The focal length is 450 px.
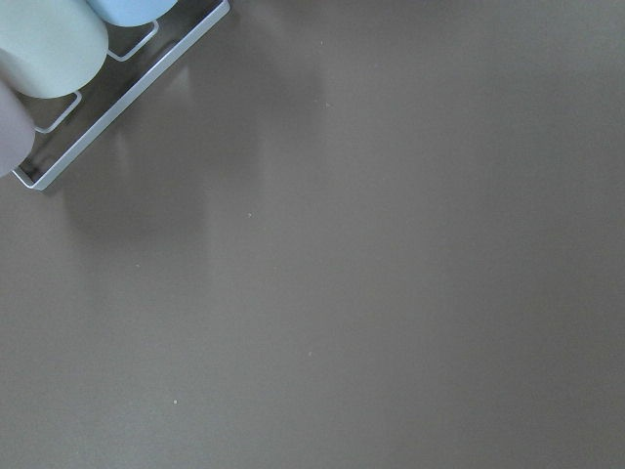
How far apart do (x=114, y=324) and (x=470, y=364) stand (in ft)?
0.957

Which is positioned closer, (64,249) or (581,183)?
(581,183)

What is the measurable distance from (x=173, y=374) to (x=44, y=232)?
16.3 cm

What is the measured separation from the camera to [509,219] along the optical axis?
14.25 inches

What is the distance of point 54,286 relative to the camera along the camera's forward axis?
0.382 m

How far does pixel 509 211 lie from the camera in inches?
14.26

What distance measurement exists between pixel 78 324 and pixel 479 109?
375 millimetres

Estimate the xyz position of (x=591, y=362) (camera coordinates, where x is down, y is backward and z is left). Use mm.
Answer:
(98, -355, -218)

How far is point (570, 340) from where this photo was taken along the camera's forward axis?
35.7 cm

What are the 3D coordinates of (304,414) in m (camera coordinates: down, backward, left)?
(0.143, -0.367, 0.007)

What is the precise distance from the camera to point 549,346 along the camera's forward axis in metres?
0.357

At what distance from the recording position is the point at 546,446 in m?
0.355

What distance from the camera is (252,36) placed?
1.243ft

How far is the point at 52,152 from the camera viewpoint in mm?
383

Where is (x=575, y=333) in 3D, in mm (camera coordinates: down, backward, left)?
(76, -356, -207)

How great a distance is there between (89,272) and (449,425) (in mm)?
320

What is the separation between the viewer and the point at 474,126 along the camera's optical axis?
366 millimetres

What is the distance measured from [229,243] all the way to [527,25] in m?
0.299

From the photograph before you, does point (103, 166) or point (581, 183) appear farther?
point (103, 166)

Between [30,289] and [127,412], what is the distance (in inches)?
5.20
